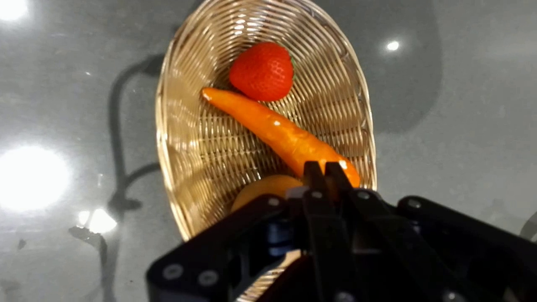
Question: Farther one, the oval wicker basket at pixel (184, 138) or the glossy gray counter at pixel (440, 160)?
Answer: the glossy gray counter

Question: How wide does the red strawberry at pixel (262, 71) measure?
Answer: 4.7 cm

Question: How much distance separates the camera from the red strawberry at pixel (262, 71)?
Answer: 21.8 cm

Question: Range to the pear at pixel (264, 186)?
Answer: 22.2 cm

